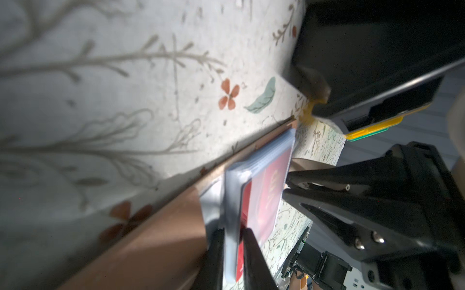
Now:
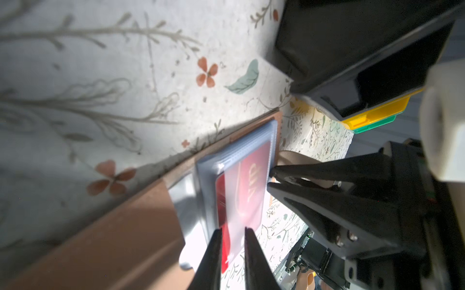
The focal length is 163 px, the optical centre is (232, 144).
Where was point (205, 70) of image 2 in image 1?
[228, 92]
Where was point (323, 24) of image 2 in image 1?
[347, 45]
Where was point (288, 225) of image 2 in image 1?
[287, 234]
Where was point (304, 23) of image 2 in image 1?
[325, 42]
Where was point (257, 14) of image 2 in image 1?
[279, 31]
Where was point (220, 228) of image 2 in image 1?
moved
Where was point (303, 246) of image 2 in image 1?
[298, 252]
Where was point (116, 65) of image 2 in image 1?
[138, 95]
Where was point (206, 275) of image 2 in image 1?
on the gripper
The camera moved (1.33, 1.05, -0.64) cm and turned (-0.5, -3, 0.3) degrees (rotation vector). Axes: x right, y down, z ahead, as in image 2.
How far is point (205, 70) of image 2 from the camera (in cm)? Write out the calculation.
In image 1: (228, 92)
Lens distortion: small
With the camera's turn undone = (228, 92) rotated by (0.5, 3, -0.3) degrees = (236, 90)
Parallax in x = 236 - 205 = 31 px
Pixels from centre = 236 - 232 = 4 px
Depth = (focal length · move right - pixels from centre · move ahead) / parallax = (163 · 1.33 - 4 · (-0.64)) / 31 = (216.79 - (-2.56)) / 31 = 219.35 / 31 = 7.1 cm
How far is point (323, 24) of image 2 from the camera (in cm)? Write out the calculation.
In image 1: (347, 45)
Lens distortion: small, but non-square pixels can throw off triangulation
Estimated depth ≈ 8.1 cm
